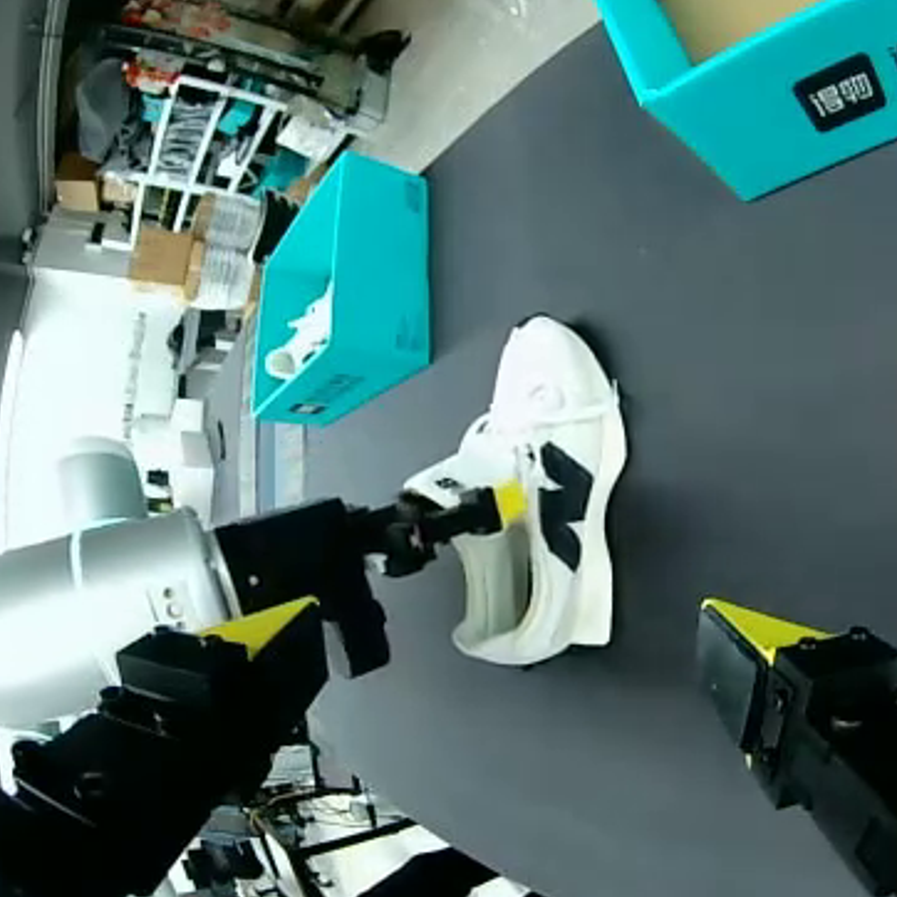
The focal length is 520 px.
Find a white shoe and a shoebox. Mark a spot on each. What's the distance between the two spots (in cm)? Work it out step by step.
White shoe: at (553, 434), depth ≈ 40.6 cm
Shoebox: at (355, 244), depth ≈ 60.3 cm
Offset in the image plane ≈ 32.4 cm
Depth offset = 60.3 - 40.6 = 19.7 cm
Total distance = √(offset in the image plane² + depth offset²) = √(32.4² + 19.7²) = 37.9 cm
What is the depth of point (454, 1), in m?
2.44
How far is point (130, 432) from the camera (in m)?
3.33
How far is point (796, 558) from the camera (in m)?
0.30
